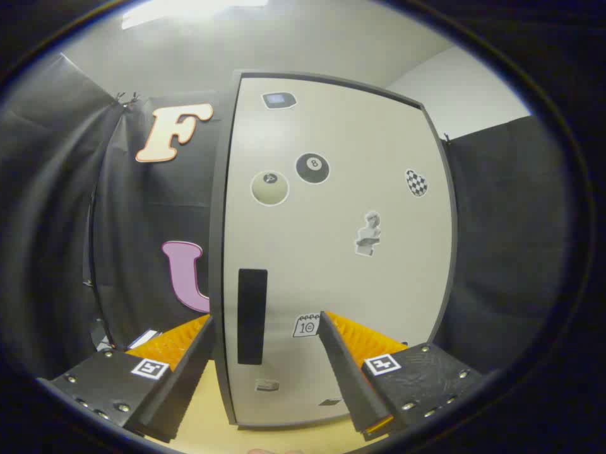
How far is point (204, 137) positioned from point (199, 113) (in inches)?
6.19

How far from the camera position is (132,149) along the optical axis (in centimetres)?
57.0

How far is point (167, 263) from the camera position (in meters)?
0.595

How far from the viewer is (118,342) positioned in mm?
455

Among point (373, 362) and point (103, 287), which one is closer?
point (373, 362)

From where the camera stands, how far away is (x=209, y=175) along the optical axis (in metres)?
0.654

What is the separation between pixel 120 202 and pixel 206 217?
37.4 centimetres

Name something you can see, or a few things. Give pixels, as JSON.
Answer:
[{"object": "black handle", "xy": [252, 316]}, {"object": "tabletop", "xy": [204, 410]}, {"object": "cabinet door", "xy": [334, 252]}]

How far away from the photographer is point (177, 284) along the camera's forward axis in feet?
1.959

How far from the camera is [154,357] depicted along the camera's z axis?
6.1 cm

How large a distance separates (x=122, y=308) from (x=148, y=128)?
0.858 metres

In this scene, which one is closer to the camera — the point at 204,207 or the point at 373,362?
the point at 373,362

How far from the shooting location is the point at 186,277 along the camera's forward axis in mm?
608

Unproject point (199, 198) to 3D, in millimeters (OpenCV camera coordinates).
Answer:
(-350, -118, 642)

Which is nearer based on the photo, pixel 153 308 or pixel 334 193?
pixel 334 193

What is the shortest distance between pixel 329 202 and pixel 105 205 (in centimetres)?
82.1

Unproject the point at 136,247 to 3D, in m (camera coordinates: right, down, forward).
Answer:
(-0.594, 0.080, 0.564)

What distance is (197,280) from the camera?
2.023 feet
